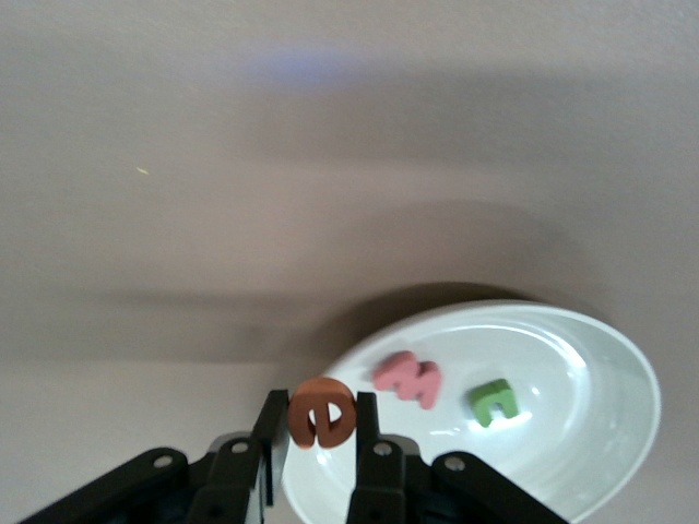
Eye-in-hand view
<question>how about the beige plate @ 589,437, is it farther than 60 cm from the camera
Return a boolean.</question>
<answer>False</answer>
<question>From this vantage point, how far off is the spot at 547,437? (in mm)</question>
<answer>Its depth is about 249 mm.</answer>
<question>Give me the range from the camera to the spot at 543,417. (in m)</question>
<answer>Around 0.241 m.</answer>
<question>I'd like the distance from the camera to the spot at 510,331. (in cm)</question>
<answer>The camera is 20.5 cm from the spot at 510,331.</answer>
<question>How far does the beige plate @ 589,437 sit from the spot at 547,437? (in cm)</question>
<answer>It's about 2.2 cm.</answer>
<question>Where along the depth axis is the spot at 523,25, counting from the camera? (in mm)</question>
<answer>I'd say 150 mm.</answer>
